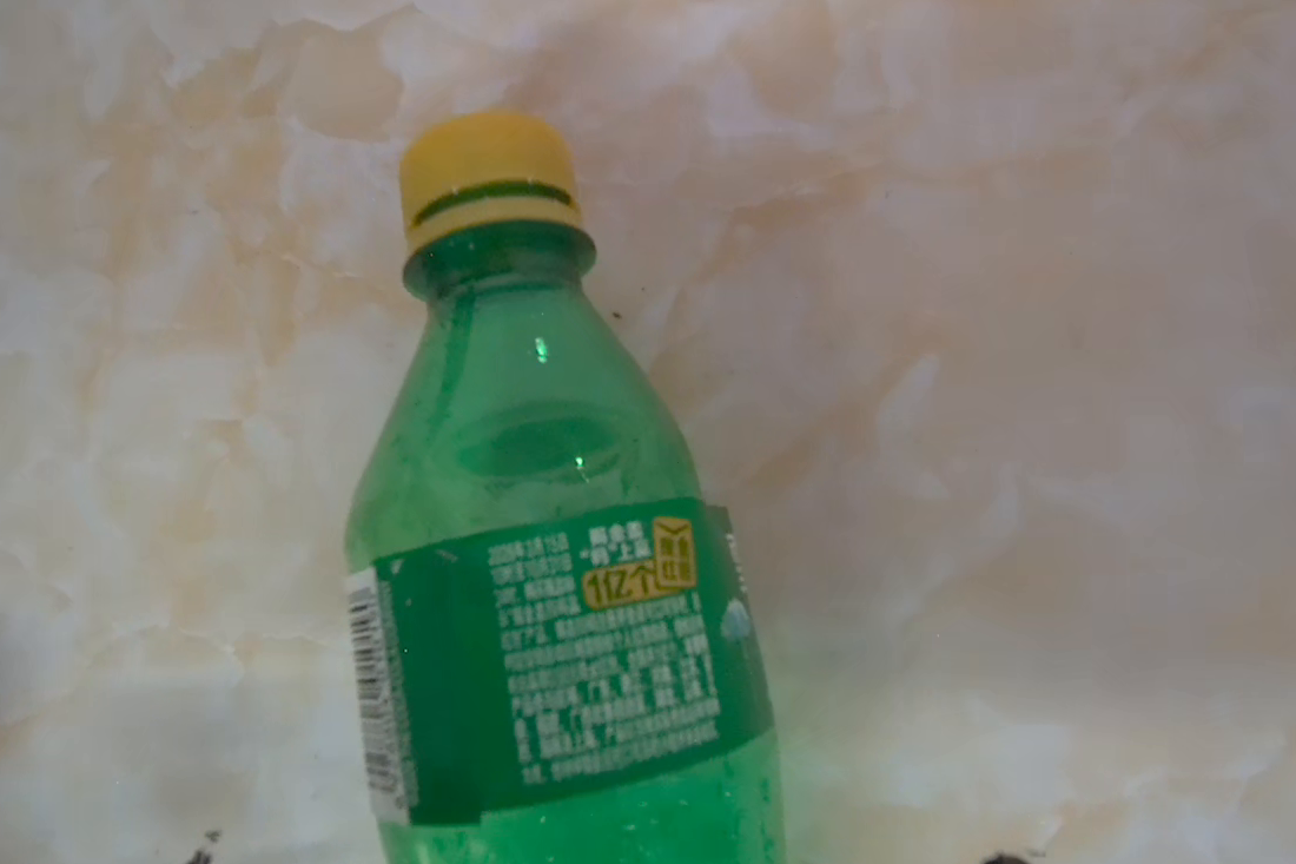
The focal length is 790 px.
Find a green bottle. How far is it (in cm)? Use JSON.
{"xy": [573, 767], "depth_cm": 9.5}
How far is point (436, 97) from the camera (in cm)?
17.6
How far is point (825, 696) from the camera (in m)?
0.148
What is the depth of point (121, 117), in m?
0.187
